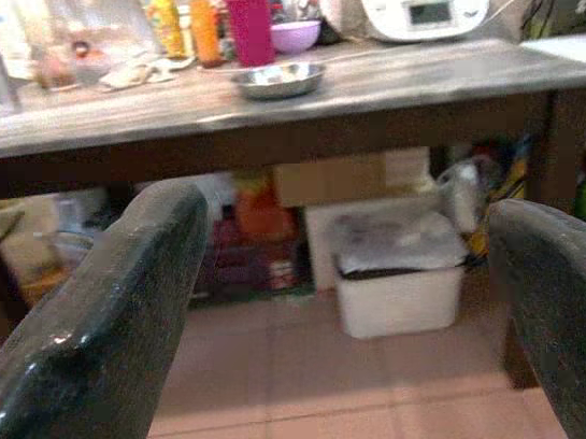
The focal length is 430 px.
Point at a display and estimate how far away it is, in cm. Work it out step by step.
Location: (430, 14)
Endpoints: (410, 15), (451, 11)
Apparent size = √((451 − 410)² + (15 − 11)²) = 41 px
Physical size ≈ 8.9 cm
Distance from the camera = focal length × physical size / apparent size = 430 × 8.9 / 41 = 93.3 cm
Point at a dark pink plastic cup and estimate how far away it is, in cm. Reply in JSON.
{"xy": [252, 24], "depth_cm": 91.0}
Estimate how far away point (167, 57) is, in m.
1.156
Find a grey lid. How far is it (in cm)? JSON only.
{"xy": [398, 267], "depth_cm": 102.9}
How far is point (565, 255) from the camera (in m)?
0.073
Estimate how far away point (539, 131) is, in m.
0.668
